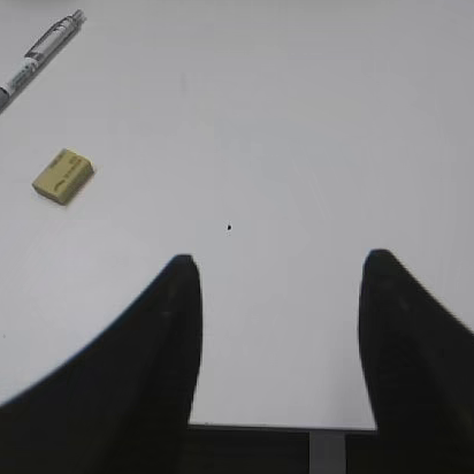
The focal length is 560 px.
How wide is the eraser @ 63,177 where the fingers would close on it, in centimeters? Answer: Approximately 3.3 centimeters.
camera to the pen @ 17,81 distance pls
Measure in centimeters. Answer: Approximately 39.0 centimeters.
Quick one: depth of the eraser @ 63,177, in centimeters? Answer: Approximately 35.1 centimeters.
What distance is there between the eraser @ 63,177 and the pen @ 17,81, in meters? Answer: Approximately 0.090 meters.
